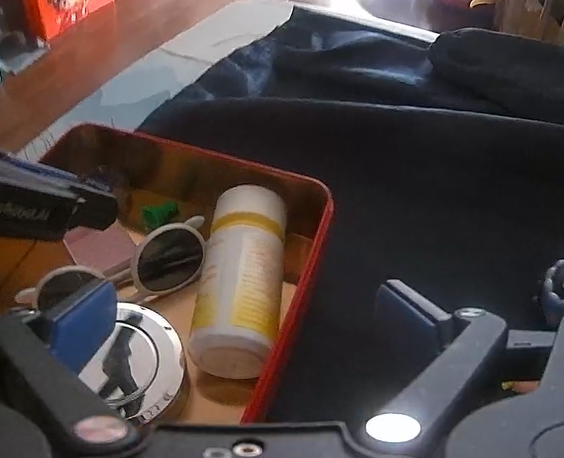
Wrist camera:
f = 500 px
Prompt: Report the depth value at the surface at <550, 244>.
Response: 0.336 m.

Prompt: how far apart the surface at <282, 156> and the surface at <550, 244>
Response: 0.218 m.

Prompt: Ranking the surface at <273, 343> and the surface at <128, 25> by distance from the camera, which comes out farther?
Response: The surface at <128, 25>.

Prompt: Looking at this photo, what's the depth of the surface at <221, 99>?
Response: 0.398 m.

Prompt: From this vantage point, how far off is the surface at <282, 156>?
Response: 0.378 m.

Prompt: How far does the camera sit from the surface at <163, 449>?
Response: 0.057 m.

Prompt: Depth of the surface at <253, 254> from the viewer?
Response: 0.262 m.

